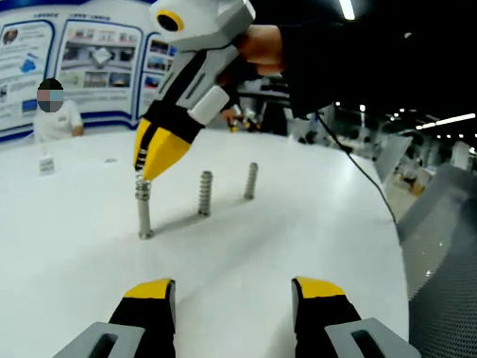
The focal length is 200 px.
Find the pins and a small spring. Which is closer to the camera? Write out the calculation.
Pins: at (204, 194), depth ≈ 24.4 cm
Small spring: at (141, 181), depth ≈ 17.2 cm
Depths: 17.2 < 24.4
Closer to the camera: small spring
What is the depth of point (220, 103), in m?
0.146
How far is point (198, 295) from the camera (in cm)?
13.8
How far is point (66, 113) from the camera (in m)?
1.148
